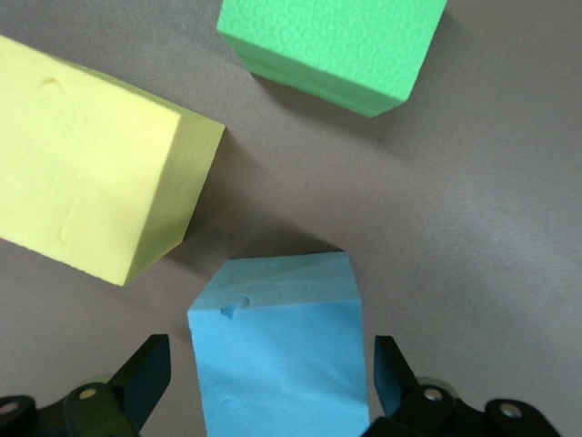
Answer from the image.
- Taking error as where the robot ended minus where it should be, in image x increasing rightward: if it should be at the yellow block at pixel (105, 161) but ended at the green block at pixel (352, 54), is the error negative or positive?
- Positive.
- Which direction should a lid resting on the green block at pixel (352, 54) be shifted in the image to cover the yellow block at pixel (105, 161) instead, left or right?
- Left.
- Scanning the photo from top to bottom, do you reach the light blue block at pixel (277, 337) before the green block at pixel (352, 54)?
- No.
